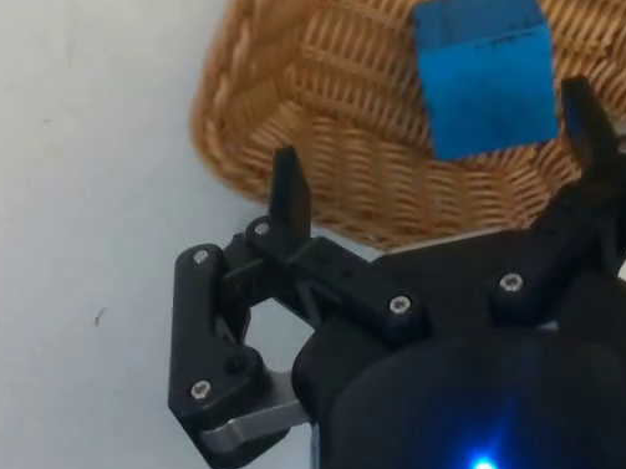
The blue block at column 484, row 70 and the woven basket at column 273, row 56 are 93 mm apart.
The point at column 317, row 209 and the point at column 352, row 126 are 56 mm apart.
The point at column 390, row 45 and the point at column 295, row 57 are 43 mm apart.
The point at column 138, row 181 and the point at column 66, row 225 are 54 mm apart.
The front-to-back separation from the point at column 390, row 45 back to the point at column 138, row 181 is 67 mm.
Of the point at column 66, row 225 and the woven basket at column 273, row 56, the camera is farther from the point at column 66, row 225.
